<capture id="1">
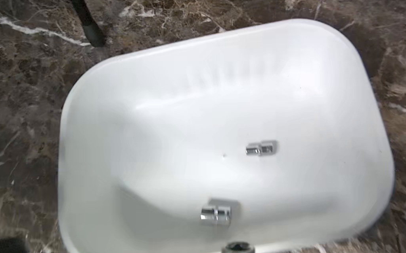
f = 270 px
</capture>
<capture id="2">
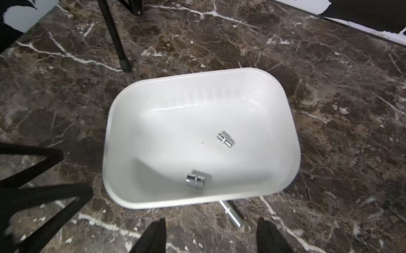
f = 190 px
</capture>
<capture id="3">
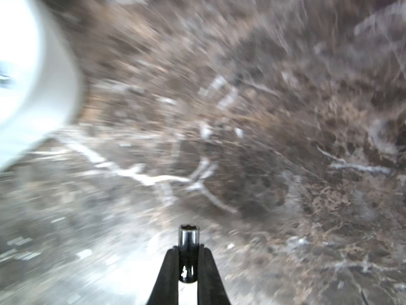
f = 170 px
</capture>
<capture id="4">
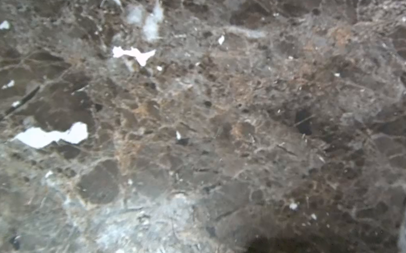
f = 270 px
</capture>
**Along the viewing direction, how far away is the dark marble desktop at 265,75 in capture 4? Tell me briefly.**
About 0.108 m from the camera.

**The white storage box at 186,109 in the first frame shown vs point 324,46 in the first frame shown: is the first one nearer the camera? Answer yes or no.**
no

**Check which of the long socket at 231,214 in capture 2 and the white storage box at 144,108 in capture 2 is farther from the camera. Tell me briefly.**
It's the white storage box.

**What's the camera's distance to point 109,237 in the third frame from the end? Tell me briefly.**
0.282 m.

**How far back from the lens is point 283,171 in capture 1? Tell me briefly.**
The depth is 0.243 m.

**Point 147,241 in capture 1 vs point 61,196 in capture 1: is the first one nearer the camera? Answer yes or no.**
no

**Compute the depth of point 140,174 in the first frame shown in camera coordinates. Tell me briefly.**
The depth is 0.274 m.

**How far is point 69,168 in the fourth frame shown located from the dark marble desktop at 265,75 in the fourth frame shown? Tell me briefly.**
Straight line: 0.086 m.

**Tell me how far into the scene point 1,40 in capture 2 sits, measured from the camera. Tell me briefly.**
It's 0.443 m away.

